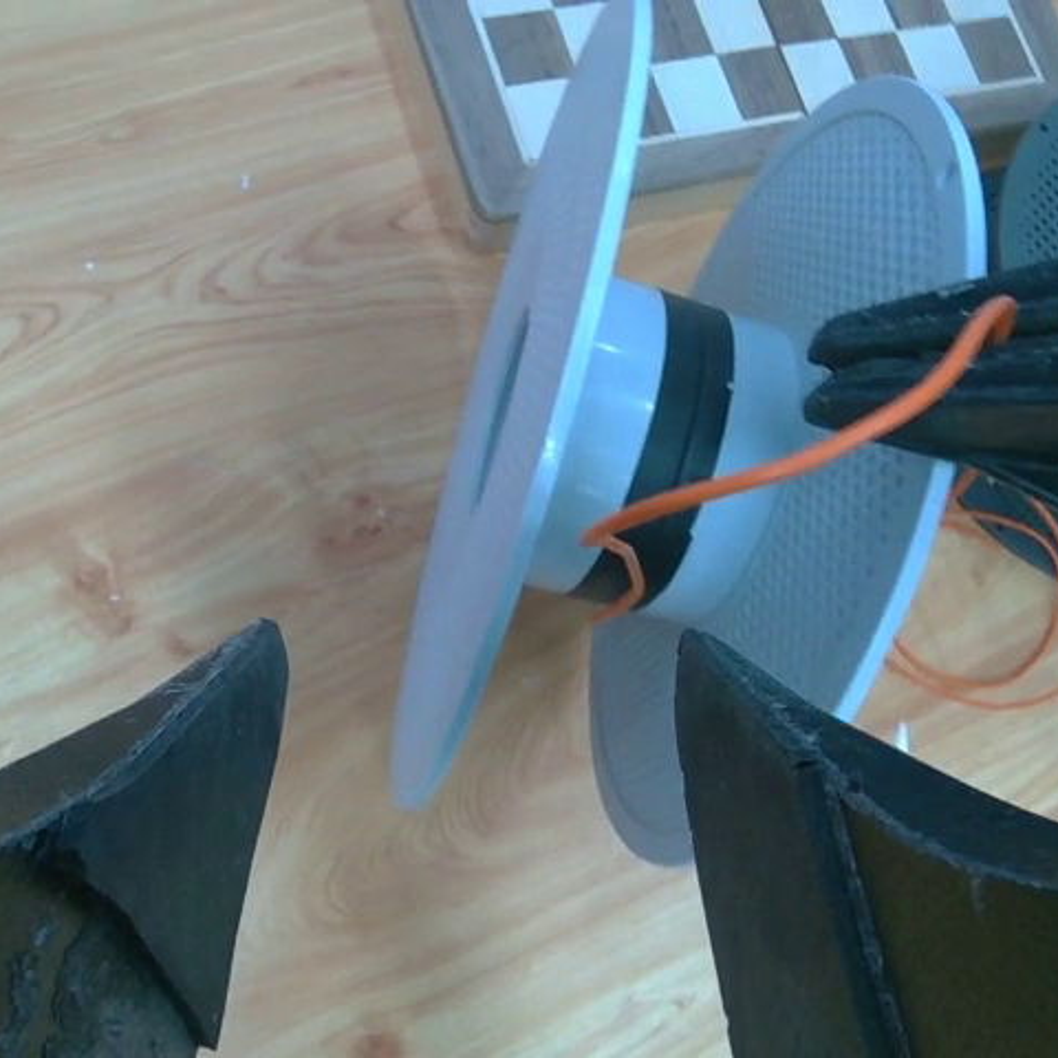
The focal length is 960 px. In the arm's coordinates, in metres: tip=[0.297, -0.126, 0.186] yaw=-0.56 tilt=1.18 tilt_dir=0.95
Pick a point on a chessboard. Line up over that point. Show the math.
Chessboard: pixel (752, 56)
Going straight down, the gripper lands at: (467, 661)
Error right in the picture: about 0.130 m
Error up in the picture: about 0.267 m
Picture right, in the arm's axes = (cos(yaw), sin(yaw)) = (cos(-0.56), sin(-0.56)) = (0.847, -0.531)
Picture up, in the arm's axes = (-sin(yaw), cos(yaw)) = (0.531, 0.847)
Move = error right * picture right + error up * picture up = 0.130 * (0.847, -0.531) + 0.267 * (0.531, 0.847) = (0.252, 0.157) m
Target = tip + move = (0.297, -0.126) + (0.252, 0.157) = (0.549, 0.031) m
Length of the move = sqrt(0.252^2 + 0.157^2) = 0.297 m
Lined up before the move (within 0.02 m)? 0.297 >= 0.02, so no
